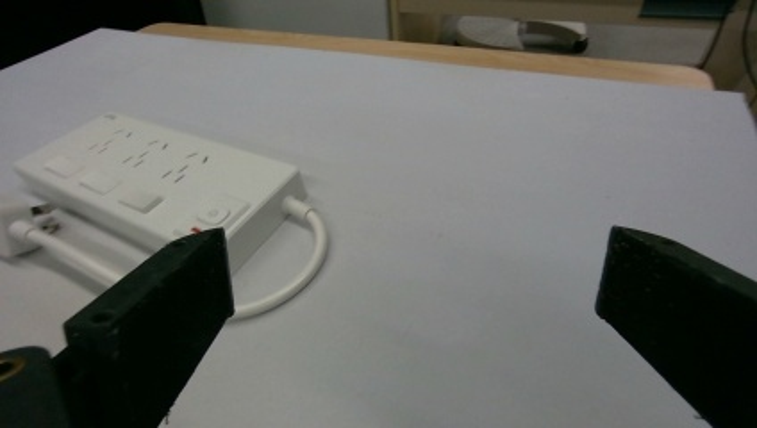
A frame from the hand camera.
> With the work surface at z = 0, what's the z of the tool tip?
about 9.2 cm
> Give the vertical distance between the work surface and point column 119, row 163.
about 2.5 cm
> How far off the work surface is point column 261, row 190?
about 2.5 cm
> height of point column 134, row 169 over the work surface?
about 2.5 cm
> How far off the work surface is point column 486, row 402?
about 0.0 cm
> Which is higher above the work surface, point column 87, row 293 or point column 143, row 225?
point column 143, row 225
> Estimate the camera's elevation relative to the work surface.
about 17.7 cm
